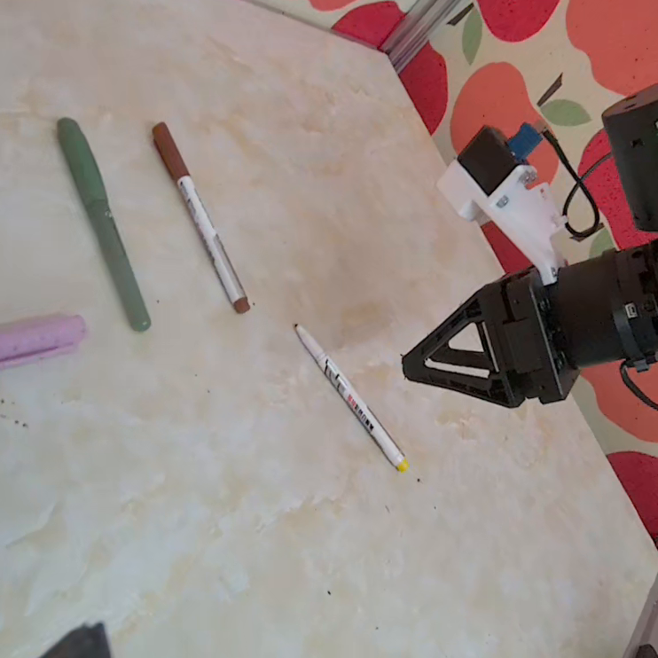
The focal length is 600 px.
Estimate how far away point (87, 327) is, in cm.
33.1
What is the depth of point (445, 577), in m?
0.435
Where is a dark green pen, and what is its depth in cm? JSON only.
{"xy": [69, 135], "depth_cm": 37.1}
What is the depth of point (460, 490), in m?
0.495
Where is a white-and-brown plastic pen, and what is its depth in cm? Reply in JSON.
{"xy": [158, 135], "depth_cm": 42.7}
